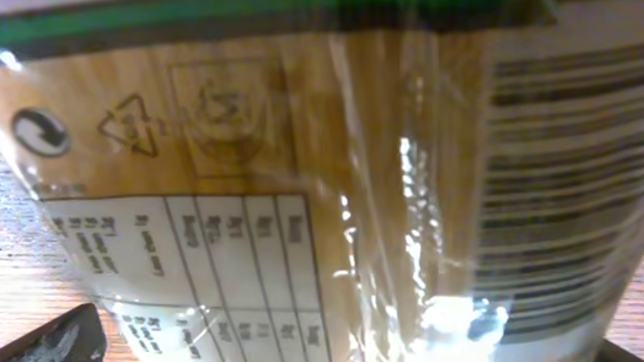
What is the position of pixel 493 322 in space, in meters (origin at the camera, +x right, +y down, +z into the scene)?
(0.020, 0.017, 0.047)

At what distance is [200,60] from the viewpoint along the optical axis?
3.3 centimetres

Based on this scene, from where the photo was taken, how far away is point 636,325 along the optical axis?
97mm

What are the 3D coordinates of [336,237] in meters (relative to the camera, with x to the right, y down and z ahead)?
(0.001, 0.006, 0.042)

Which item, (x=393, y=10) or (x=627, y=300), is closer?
(x=393, y=10)

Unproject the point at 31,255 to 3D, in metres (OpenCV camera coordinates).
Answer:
(-0.069, 0.018, 0.093)

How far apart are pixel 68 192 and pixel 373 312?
0.037 meters

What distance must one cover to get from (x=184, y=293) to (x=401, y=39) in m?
0.038

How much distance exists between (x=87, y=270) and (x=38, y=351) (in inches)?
1.29

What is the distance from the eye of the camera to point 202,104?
3.6cm

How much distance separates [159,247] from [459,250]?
0.108 feet

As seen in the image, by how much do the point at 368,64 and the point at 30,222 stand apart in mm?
89

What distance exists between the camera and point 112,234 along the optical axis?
4.6 cm

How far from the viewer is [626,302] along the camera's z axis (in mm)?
92

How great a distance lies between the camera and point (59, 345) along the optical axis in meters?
0.072

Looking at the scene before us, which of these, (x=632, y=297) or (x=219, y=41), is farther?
(x=632, y=297)

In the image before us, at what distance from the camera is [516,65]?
33mm

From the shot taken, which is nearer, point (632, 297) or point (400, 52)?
point (400, 52)

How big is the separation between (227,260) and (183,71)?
0.070 ft

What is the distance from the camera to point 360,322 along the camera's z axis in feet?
0.157

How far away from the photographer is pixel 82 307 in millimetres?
84
